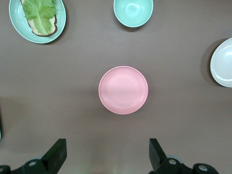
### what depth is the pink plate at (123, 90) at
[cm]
57.9 cm.

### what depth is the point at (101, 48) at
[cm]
55.0 cm.

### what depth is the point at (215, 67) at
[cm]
55.9 cm.

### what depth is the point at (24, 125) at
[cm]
61.1 cm.

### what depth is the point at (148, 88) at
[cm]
58.4 cm.

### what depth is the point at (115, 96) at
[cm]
58.3 cm.

